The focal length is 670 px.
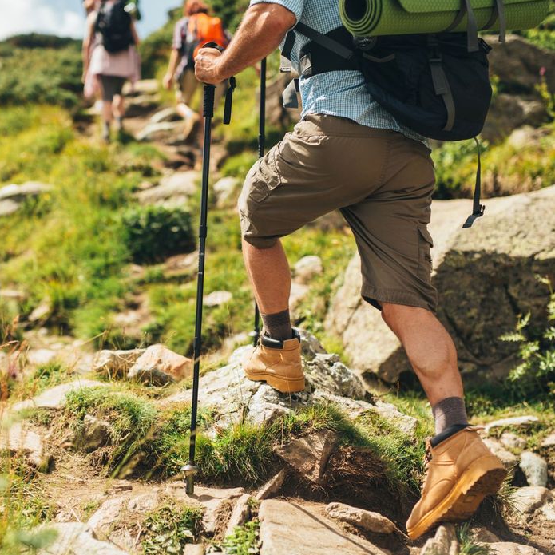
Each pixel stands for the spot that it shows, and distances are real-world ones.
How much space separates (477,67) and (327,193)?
0.88 m

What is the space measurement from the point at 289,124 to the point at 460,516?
865 centimetres

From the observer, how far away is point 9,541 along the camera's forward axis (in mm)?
2540

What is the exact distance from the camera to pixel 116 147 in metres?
12.2

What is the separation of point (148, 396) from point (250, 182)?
1841mm

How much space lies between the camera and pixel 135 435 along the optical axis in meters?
3.88

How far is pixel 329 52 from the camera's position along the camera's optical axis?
3188 mm

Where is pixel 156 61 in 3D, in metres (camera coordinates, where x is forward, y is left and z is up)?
(19.50, 3.48, 6.23)

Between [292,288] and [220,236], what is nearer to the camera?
[292,288]

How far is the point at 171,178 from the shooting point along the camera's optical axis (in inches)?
433

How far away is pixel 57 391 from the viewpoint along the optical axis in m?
4.44

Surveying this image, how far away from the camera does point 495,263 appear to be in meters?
5.82

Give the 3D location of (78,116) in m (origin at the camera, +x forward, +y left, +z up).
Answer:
(15.48, 4.56, 3.70)

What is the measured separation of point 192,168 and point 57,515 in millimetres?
9029

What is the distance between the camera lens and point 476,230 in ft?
19.5

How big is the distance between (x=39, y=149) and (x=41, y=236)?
3.68 m

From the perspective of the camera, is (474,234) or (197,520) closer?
(197,520)

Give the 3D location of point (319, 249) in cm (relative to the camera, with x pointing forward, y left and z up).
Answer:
(837, -51, 35)

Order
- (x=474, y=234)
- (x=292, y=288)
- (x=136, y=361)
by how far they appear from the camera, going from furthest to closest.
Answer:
1. (x=292, y=288)
2. (x=474, y=234)
3. (x=136, y=361)

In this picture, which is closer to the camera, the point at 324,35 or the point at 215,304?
the point at 324,35

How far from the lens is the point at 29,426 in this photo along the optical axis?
404cm

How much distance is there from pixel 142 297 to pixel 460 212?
401 cm

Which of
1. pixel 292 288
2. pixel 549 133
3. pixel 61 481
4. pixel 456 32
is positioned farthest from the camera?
pixel 549 133
